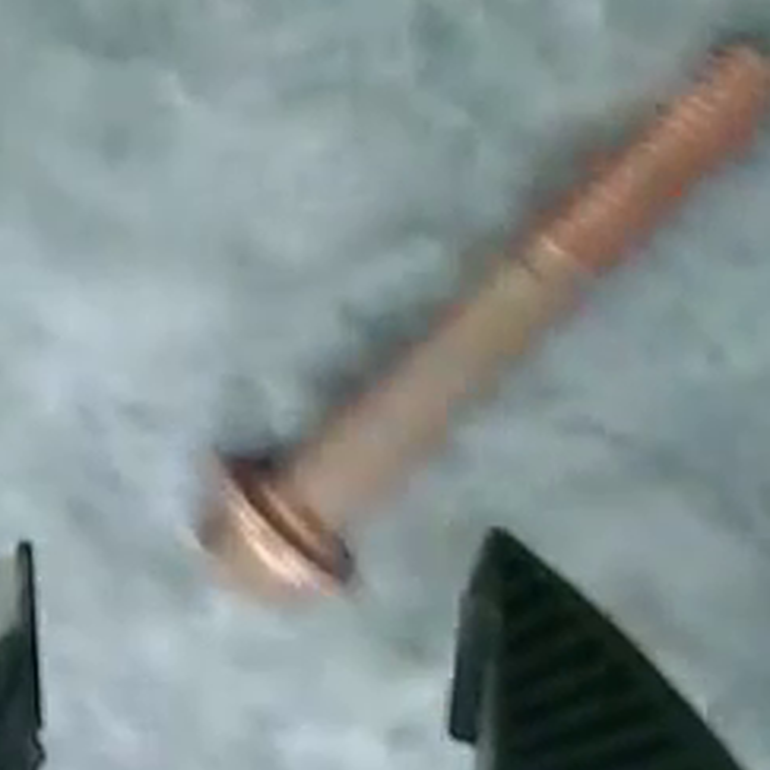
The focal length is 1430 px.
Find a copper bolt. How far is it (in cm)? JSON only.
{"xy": [486, 315], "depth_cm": 14.8}
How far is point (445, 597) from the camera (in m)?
0.163
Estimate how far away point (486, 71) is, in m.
0.137
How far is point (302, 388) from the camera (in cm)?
15.1
